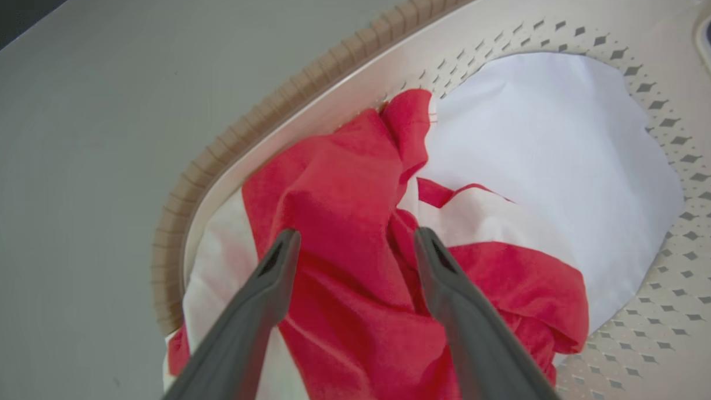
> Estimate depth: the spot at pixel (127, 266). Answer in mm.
269 mm
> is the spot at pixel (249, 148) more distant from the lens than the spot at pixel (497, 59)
no
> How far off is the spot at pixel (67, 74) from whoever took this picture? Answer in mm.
278 mm
